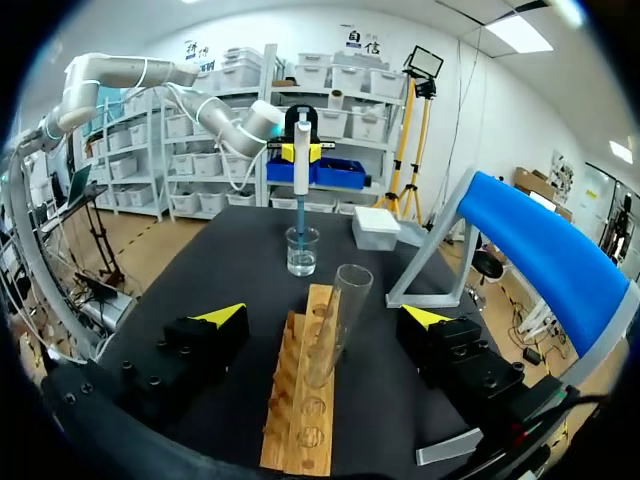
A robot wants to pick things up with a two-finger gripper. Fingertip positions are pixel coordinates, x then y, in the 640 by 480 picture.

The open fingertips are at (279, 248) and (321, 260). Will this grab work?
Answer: Yes

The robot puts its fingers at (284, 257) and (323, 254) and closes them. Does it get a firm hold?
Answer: Yes

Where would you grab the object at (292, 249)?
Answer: [[279, 254], [324, 257]]

